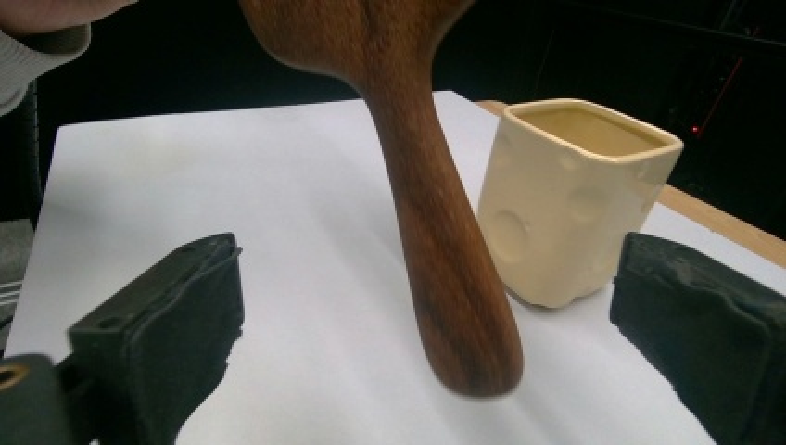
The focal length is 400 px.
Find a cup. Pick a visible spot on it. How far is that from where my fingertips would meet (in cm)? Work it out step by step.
Where the fingertips would meet: pixel (423, 253), depth ≈ 11.2 cm
Cup: pixel (583, 162), depth ≈ 19.6 cm
Ahead = object depth − fingertip depth = 19.6 − 11.2 = 8.4 cm
Right of the fingertips ≈ 8.5 cm
Down from the fingertips ≈ -3.8 cm
Distance = √(ahead² + right² + down²) = √(8.4² + 8.5² + (-3.8)²) = 12.5 cm
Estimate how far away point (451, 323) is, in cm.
12.1
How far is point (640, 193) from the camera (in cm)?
21.7
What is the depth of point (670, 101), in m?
1.457
